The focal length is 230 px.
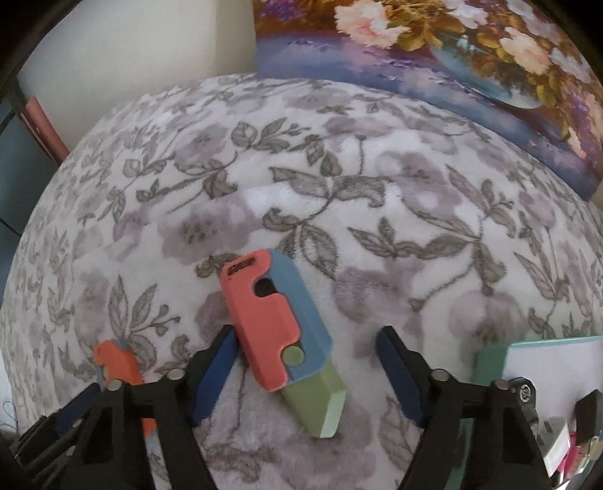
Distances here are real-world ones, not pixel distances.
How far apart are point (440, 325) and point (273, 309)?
0.315ft

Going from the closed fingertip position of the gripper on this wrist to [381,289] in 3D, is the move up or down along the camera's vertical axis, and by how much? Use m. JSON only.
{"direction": "up", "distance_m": 0.023}

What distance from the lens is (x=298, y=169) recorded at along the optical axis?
0.550 ft

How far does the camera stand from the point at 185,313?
0.429 ft

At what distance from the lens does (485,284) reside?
0.123 meters

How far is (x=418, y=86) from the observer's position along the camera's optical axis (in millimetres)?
199

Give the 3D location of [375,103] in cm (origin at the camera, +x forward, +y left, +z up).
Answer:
(20.6, -7.9, 18.4)

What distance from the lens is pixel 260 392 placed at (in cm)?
11.1

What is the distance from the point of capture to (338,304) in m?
0.127

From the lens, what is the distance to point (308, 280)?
133mm

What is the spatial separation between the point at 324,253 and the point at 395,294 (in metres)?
0.049

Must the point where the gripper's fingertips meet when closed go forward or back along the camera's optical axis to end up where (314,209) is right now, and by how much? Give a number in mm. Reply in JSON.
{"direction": "forward", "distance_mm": 23}

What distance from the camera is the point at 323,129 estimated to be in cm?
18.7

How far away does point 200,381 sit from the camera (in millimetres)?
70

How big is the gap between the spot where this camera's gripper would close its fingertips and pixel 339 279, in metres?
0.034

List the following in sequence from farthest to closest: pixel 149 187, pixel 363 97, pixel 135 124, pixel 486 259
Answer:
1. pixel 135 124
2. pixel 363 97
3. pixel 149 187
4. pixel 486 259

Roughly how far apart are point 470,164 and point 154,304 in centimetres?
29.3

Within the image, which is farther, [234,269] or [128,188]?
[128,188]

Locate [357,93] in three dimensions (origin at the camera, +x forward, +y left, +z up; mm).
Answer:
(216, -62, 206)

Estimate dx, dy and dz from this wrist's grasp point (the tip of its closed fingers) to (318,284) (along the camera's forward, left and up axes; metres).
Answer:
(0.003, -0.006, 0.026)

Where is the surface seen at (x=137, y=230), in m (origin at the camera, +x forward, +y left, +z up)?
(0.158, 0.143, 0.030)

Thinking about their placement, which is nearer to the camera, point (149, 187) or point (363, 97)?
point (149, 187)

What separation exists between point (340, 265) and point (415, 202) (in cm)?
7.5

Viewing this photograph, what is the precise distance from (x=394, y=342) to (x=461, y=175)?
0.538ft

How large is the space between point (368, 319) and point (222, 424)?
0.104m

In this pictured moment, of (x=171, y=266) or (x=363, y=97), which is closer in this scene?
(x=171, y=266)

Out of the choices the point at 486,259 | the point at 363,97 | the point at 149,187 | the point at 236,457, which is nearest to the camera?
the point at 236,457
